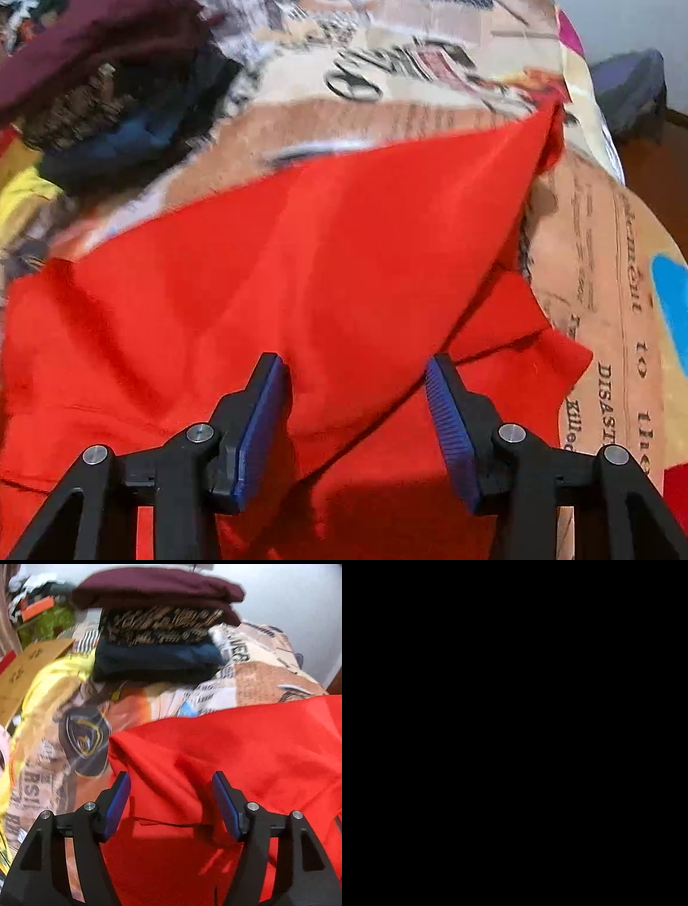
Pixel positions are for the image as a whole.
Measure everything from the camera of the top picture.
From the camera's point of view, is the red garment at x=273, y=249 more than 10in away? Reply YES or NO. NO
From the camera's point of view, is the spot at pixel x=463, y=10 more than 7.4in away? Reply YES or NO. YES
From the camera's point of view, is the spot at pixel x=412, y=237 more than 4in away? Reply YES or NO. YES
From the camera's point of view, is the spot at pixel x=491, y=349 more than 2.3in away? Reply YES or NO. YES
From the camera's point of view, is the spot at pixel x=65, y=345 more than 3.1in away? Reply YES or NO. YES
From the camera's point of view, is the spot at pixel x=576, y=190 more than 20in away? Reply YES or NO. NO
